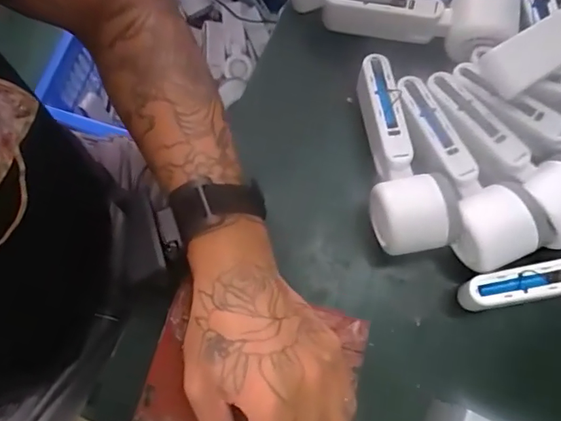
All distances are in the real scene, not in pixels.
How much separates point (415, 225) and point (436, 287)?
0.213 feet

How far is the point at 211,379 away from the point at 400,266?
0.192 m

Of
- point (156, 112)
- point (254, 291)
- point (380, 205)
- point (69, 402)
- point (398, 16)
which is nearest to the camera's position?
point (254, 291)

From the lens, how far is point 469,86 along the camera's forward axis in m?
0.403

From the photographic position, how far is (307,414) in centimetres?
27.8

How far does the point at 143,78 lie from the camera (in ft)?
1.105

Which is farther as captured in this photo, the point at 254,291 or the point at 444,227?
the point at 444,227

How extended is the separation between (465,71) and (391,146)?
9.2 centimetres

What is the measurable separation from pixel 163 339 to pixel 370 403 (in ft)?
0.550

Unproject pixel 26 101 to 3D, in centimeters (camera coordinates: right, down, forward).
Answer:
(-16.6, -7.1, 31.0)

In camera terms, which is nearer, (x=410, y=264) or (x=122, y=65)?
(x=122, y=65)

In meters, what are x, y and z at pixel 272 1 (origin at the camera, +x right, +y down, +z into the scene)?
(-0.016, -0.426, 0.995)

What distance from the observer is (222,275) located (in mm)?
299

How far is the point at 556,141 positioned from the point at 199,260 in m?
0.291

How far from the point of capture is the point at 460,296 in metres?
0.396

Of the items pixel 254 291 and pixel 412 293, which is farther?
pixel 412 293

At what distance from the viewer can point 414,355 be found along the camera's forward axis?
39.2cm

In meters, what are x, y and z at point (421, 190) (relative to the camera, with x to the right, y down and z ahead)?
(0.105, -0.015, 0.371)

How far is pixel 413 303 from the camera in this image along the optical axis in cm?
40.1

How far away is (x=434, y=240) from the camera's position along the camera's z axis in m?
0.377

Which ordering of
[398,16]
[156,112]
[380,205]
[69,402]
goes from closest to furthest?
[156,112] → [380,205] → [398,16] → [69,402]

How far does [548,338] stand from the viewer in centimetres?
39.1

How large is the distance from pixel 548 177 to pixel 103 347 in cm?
44.4
